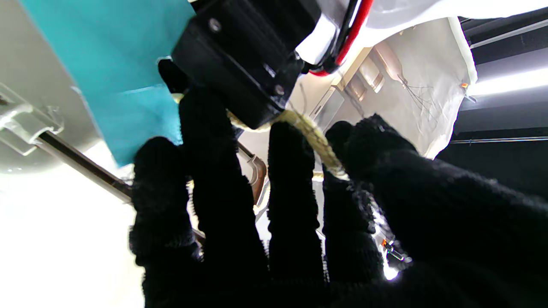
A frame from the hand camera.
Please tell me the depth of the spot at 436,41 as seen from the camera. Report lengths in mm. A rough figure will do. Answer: 897 mm
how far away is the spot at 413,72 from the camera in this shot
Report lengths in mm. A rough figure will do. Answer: 831 mm
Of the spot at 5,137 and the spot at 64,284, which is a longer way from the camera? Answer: the spot at 64,284
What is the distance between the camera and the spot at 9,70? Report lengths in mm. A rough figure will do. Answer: 164 mm
